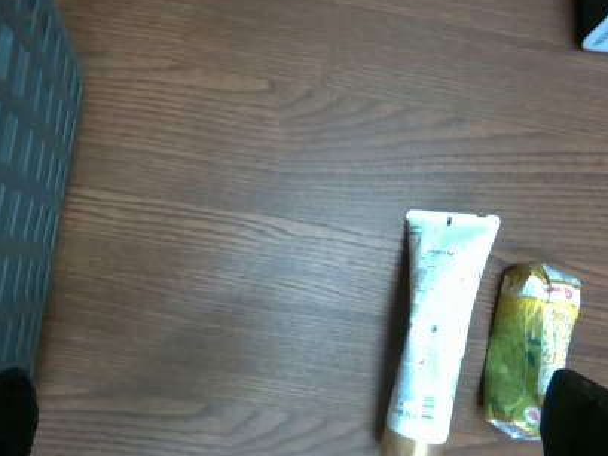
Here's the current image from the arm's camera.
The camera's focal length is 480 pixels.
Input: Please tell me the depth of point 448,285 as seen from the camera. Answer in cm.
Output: Around 39.2 cm.
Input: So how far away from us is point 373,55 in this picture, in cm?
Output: Around 45.1 cm.
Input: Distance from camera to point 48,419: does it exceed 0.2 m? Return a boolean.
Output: True
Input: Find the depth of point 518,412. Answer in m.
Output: Around 0.389 m.
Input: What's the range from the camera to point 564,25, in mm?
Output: Around 486 mm.
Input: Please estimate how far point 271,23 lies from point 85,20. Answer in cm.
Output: Around 16.4 cm.
